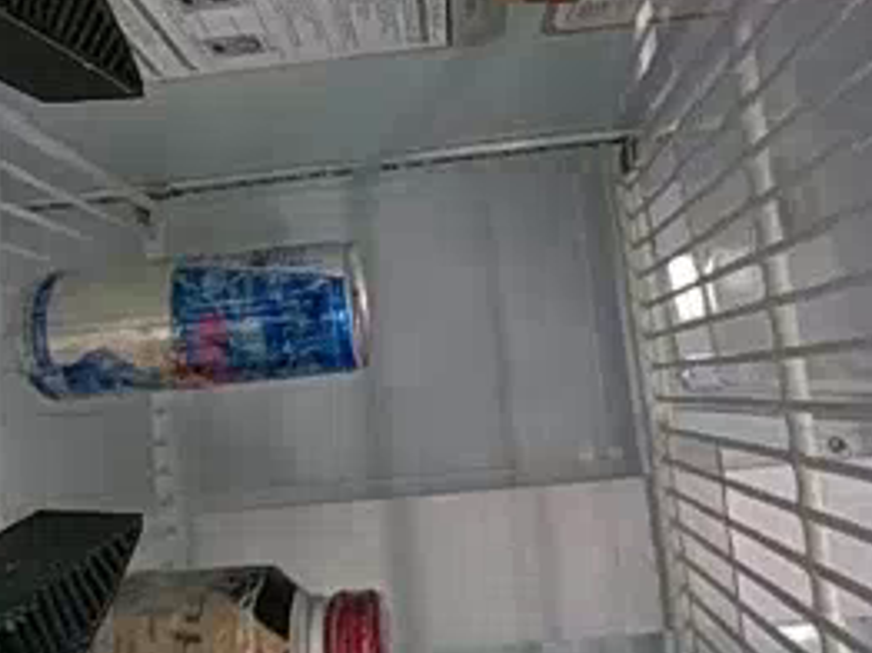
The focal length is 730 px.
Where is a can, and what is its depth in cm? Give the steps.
Position in the image: (254, 314)
Edge pixels: (188, 256), (202, 389)
Span in pixels = √((202 - 188)² + (389 - 256)²) = 134 px
True span ≈ 5.2 cm
Distance from the camera = focal length · true span / span in pixels = 730 · 5.2 / 134 = 28.3 cm
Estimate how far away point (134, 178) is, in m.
0.401
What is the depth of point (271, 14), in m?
0.249
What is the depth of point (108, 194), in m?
0.375
